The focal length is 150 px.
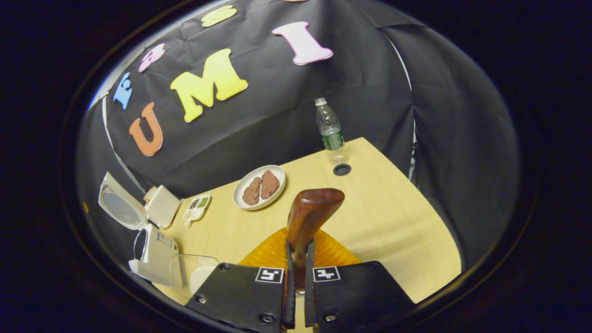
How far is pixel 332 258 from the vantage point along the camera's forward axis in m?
0.084

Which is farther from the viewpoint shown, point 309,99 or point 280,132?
point 280,132

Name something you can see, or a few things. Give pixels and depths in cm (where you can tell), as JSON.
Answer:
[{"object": "water bottle", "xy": [329, 129]}, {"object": "wooden table", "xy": [393, 217], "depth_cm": 23.9}, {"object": "sauce dish", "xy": [196, 208], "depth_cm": 52.4}, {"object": "dark wooden spoon", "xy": [311, 212], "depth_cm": 8.2}, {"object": "open rice cooker", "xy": [155, 252]}, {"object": "toaster", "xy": [163, 206]}]

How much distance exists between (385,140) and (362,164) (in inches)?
15.28

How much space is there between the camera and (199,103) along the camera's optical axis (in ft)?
1.665

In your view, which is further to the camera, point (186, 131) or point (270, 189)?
point (186, 131)

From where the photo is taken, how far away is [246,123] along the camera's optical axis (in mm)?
586

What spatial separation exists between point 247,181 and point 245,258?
49.4cm

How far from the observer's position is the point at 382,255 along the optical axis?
18.5cm

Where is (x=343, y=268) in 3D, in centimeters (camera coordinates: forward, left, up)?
(6.5, -2.7, -6.5)

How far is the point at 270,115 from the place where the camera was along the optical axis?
57.7cm

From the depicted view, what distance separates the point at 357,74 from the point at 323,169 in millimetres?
504

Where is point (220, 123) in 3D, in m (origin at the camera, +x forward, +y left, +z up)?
(0.571, 0.339, 0.232)

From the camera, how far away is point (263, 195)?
0.447 meters

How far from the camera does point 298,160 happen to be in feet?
1.842

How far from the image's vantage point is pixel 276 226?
1.120 ft

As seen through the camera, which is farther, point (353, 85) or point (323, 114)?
point (353, 85)

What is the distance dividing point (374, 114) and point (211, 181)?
912 mm
